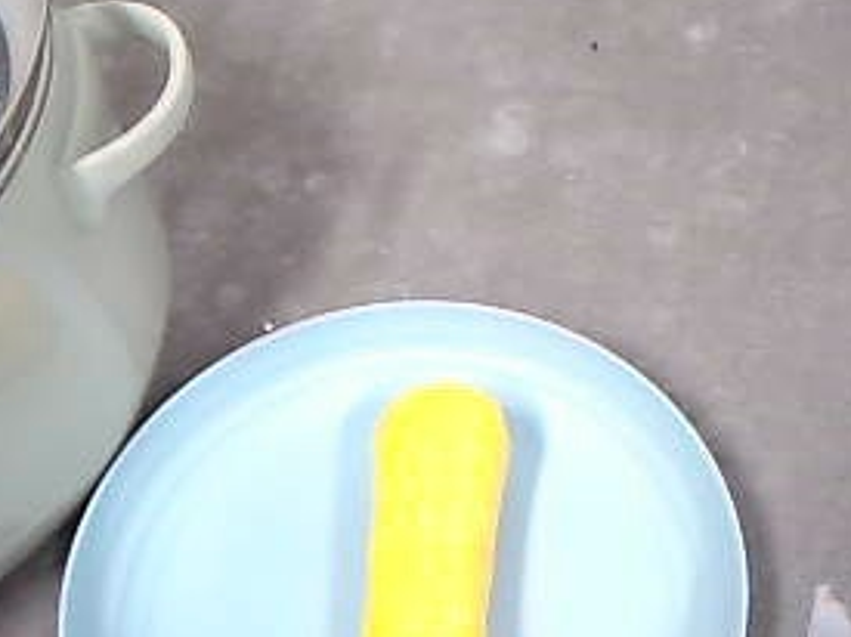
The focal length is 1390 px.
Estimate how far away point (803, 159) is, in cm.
49.9
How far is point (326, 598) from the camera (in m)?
0.425
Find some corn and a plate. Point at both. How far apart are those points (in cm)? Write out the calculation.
Corn: pixel (444, 440), depth ≈ 41.0 cm
Plate: pixel (218, 558), depth ≈ 43.9 cm
Offset across the image ≈ 7.9 cm
Depth offset = 43.9 - 41.0 = 2.9 cm
Straight-line distance = sqrt(offset across the image^2 + depth offset^2) = sqrt(7.9^2 + 2.9^2) = 8.4 cm
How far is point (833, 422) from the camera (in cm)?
43.7
